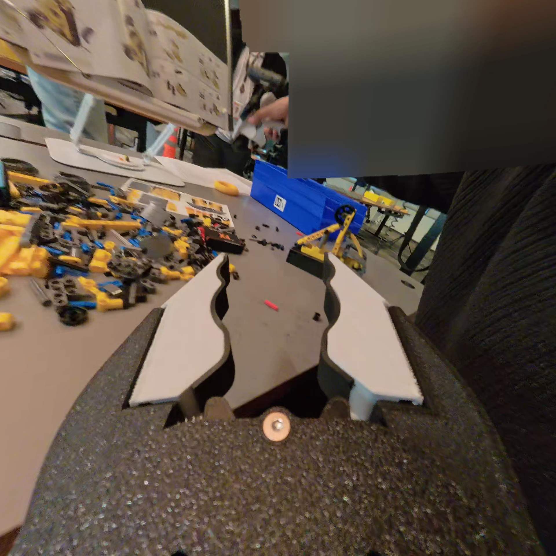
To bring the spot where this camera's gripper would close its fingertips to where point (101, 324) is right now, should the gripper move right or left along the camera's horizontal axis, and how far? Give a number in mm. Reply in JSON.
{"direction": "left", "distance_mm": 131}

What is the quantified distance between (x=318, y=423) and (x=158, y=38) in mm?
589

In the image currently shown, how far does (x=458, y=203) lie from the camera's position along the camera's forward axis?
0.709 feet

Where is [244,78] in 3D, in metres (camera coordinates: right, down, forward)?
(-0.224, -1.352, 1.579)

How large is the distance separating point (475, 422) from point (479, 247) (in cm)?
18.2

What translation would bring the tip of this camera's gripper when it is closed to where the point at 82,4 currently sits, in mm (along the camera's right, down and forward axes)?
(-256, -343, 152)

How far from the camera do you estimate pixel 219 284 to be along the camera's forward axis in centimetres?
10.4

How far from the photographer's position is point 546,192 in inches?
5.55

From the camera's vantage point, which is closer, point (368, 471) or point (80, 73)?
point (368, 471)

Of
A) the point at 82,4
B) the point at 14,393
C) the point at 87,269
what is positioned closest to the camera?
the point at 14,393

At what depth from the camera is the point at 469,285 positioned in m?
0.190

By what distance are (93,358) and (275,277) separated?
0.731 feet

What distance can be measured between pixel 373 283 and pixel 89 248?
1.454 feet

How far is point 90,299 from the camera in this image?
188 millimetres

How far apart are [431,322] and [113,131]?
3.138 m

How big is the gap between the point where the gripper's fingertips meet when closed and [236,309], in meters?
0.111

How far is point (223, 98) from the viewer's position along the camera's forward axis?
20.69 inches

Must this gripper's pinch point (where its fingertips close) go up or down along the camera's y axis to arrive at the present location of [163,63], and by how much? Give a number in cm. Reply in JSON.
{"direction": "up", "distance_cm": 35.6}

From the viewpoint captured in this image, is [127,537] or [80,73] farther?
[80,73]

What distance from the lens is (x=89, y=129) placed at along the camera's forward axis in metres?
1.226

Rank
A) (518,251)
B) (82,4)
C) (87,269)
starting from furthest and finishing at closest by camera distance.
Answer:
(82,4) > (87,269) > (518,251)

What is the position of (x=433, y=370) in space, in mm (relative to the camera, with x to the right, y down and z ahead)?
(45, 27, 68)

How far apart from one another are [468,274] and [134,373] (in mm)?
236

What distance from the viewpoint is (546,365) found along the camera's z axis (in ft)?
0.406

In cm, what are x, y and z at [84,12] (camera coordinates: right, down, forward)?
(-25.5, -35.1, 30.8)

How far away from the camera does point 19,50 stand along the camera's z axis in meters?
0.287

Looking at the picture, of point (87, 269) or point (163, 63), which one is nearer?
point (87, 269)
